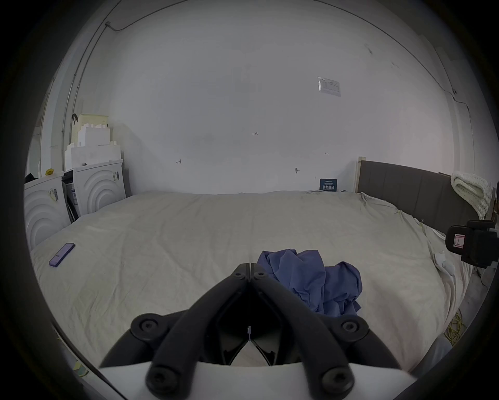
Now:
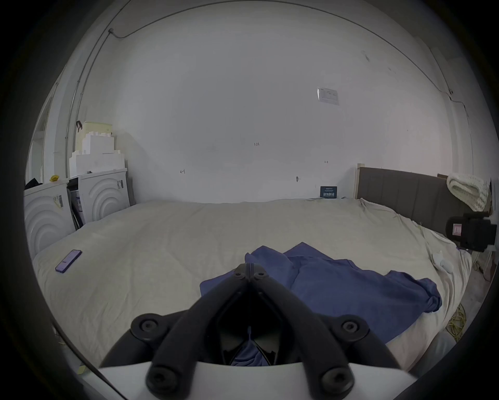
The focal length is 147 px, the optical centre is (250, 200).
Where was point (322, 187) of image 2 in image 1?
[322, 180]
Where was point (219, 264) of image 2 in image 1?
[210, 258]
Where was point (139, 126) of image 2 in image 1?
[136, 117]
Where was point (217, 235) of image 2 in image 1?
[210, 226]
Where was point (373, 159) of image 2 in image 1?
[374, 154]
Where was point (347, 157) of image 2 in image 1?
[348, 150]
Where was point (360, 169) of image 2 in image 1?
[361, 162]
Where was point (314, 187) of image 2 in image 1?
[313, 179]
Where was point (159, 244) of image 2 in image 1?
[151, 236]
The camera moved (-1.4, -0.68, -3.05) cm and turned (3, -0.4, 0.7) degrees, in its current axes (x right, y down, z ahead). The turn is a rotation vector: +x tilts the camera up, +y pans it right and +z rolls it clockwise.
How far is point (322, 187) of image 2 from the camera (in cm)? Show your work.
Same point in image 1: (322, 180)
Lens distortion: too large to triangulate
Depth by eye ≈ 120.4 cm
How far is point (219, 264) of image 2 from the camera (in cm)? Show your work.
Same point in image 1: (210, 258)
Lens distortion: small
With the camera's turn undone = (210, 258) rotated by (-3, 0.4, -0.7) degrees = (211, 267)
Parallax in x = 211 − 219 = -8 px, too small to triangulate
Depth by eye ≈ 41.0 cm
